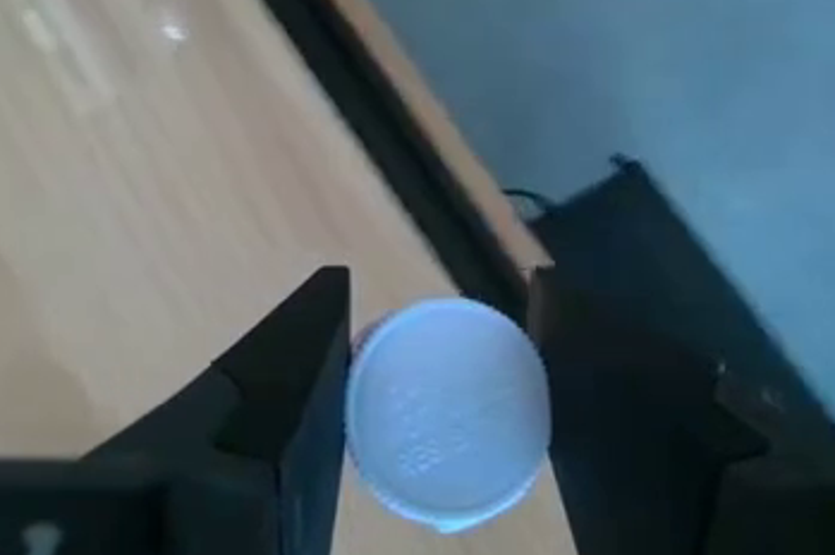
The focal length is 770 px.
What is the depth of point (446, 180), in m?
0.227
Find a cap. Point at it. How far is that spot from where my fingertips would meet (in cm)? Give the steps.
Where the fingertips would meet: pixel (434, 311), depth: about 10.9 cm
Cap: pixel (450, 417), depth: about 8.9 cm
Ahead = object depth - fingertip depth = 8.9 - 10.9 = -2.0 cm
Right of the fingertips: about 0.0 cm
Down from the fingertips: about 0.9 cm
Straight-line distance = sqrt(ahead^2 + right^2 + down^2) = sqrt((-2.0)^2 + 0.0^2 + 0.9^2) = 2.2 cm
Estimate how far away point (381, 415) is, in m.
0.089
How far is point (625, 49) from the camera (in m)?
1.322
